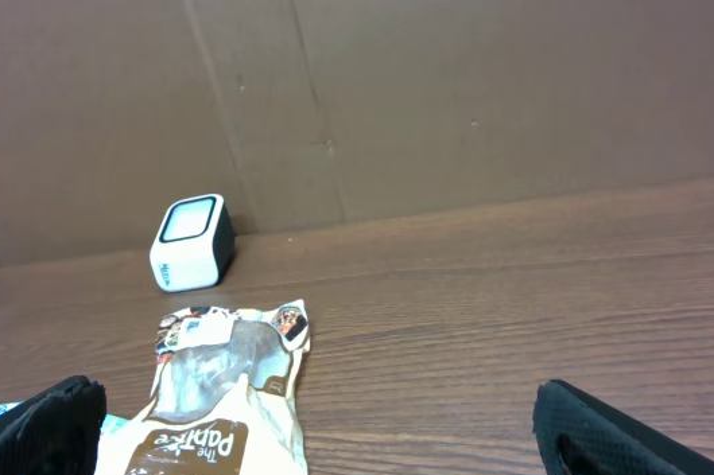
Question: What's the distance to the packet located at (213, 432) from the camera position? I need it in inches.
Answer: 11 in

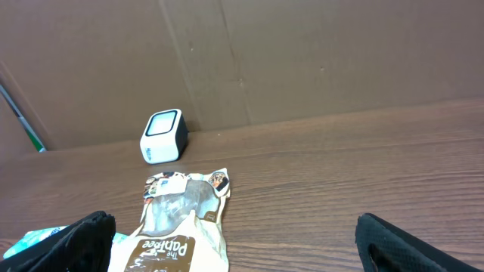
Question: What's the distance to the packet located at (175, 244) from the camera position? I need it in inches.
Answer: 11 in

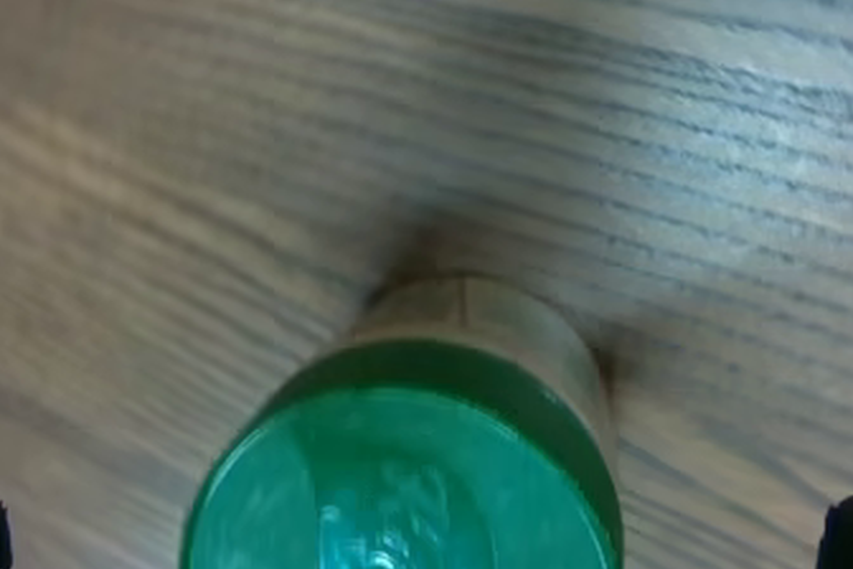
Question: What's the distance to the green-lidded jar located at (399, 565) from the camera position? I need it in inches.
Answer: 5 in

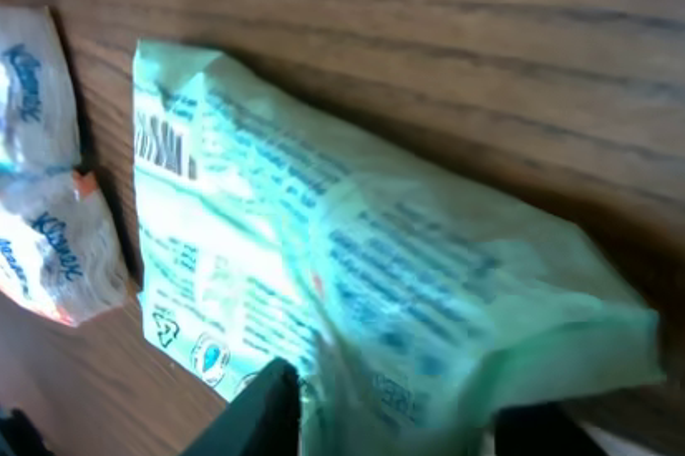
Question: What's the distance to the teal packet located at (342, 261) from the camera position? I need it in inches.
Answer: 3 in

